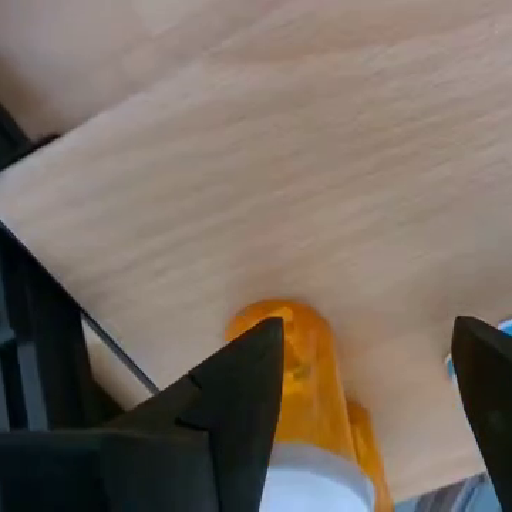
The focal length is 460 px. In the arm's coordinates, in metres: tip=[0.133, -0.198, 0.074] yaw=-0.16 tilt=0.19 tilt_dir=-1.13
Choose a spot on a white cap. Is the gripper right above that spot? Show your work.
White cap: pixel (317, 482)
Going straight down, the gripper lands at: (339, 262)
Gap right in the image ≈ -0.014 m
Gap up in the image ≈ -0.016 m
Image right, in the arm's axes = (cos(yaw), sin(yaw)) = (cos(-0.16), sin(-0.16)) = (0.987, -0.159)
Image up, in the arm's axes = (-sin(yaw), cos(yaw)) = (0.159, 0.987)
Move = gap right * image right + gap up * image up = -0.014 * (0.987, -0.159) + (-0.016) * (0.159, 0.987) = (-0.016, -0.014) m
Goal = tip + move = (0.133, -0.198) + (-0.016, -0.014) = (0.117, -0.212) m
Distance to move = sqrt((-0.016)^2 + (-0.014)^2) = 0.021 m
Lined up (within 0.02 m)? 0.021 >= 0.02, so no
